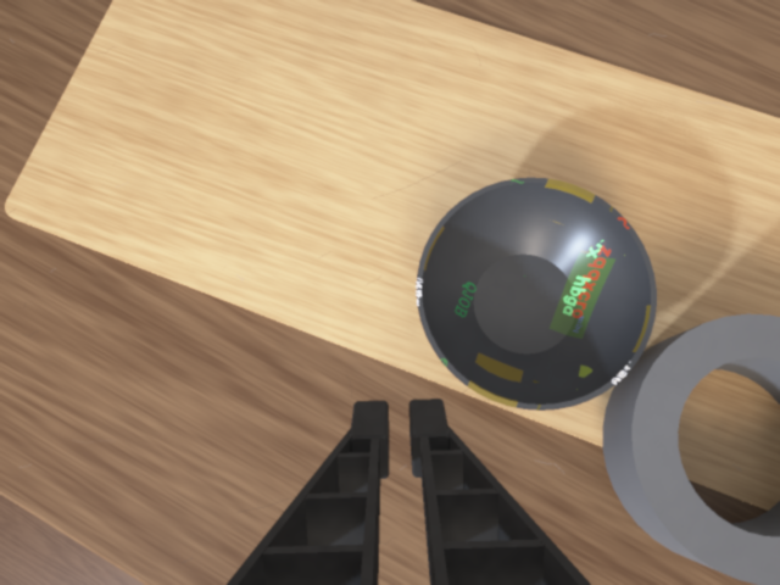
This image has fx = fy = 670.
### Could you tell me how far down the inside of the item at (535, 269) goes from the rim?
3.2 centimetres.

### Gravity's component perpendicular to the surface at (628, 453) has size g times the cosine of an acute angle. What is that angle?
89 deg.

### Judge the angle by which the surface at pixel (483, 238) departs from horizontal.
43 deg.

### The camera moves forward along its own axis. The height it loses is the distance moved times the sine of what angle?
77 deg.

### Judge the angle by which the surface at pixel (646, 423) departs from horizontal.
0 deg.

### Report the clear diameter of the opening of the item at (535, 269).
10.9 centimetres.

